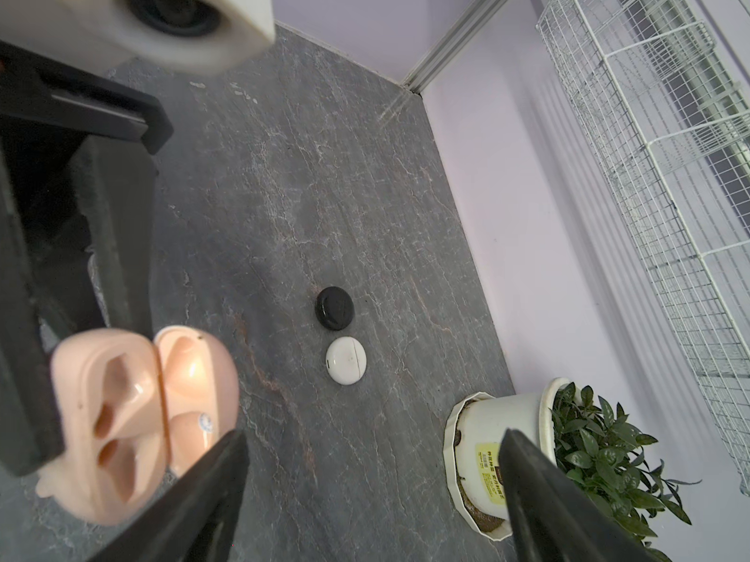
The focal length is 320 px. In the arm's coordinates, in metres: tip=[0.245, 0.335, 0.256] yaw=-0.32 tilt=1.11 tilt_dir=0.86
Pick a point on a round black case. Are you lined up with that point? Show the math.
Round black case: at (334, 308)
Spot straight below the gripper: (191, 456)
Error right in the picture ≈ 0.117 m
Error up in the picture ≈ 0.147 m
Picture right, in the arm's axes = (cos(yaw), sin(yaw)) = (cos(-0.32), sin(-0.32)) = (0.949, -0.315)
Picture up, in the arm's axes = (-sin(yaw), cos(yaw)) = (0.315, 0.949)
Move = error right · picture right + error up · picture up = 0.117 · (0.949, -0.315) + 0.147 · (0.315, 0.949) = (0.157, 0.103) m
New position = tip + move = (0.245, 0.335) + (0.157, 0.103) = (0.402, 0.438) m
Distance to move = √(0.157² + 0.103²) = 0.188 m
Lined up (within 0.02 m)? 0.188 ≥ 0.02, so no
